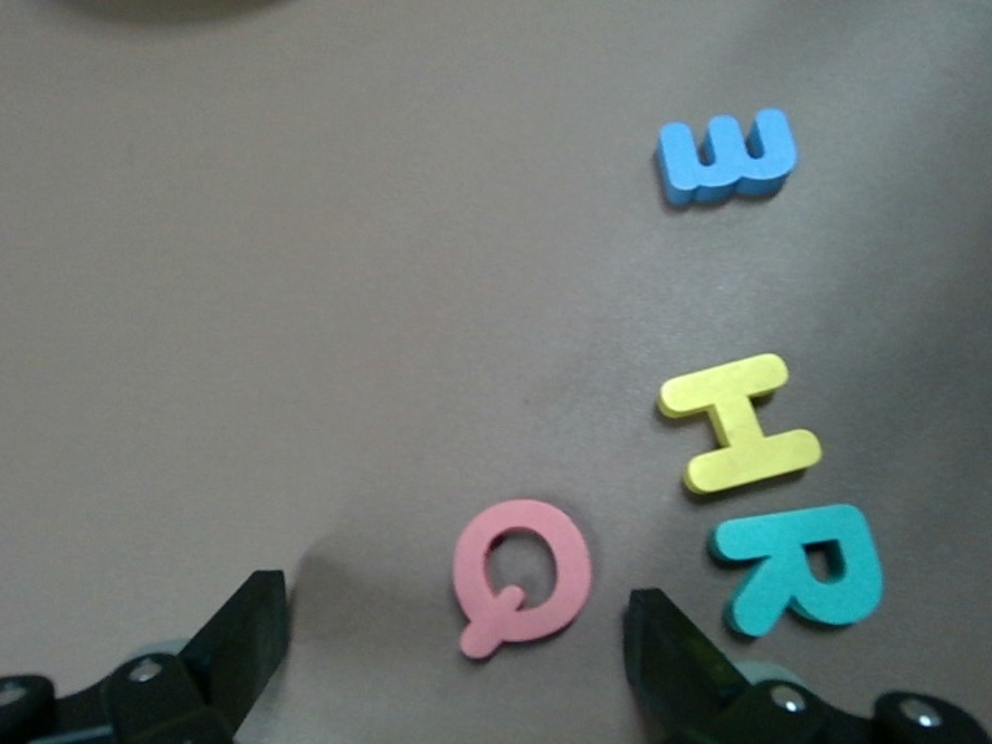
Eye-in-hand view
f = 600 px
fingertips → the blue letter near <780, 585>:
8.1 centimeters.
